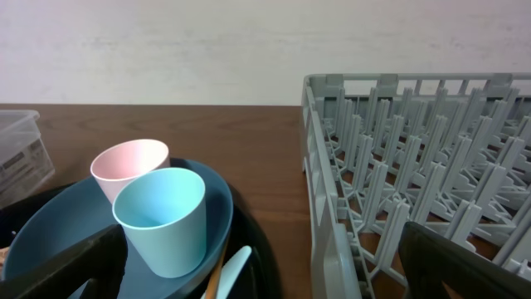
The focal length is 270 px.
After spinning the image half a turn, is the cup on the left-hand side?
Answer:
no
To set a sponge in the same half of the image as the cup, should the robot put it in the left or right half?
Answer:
left
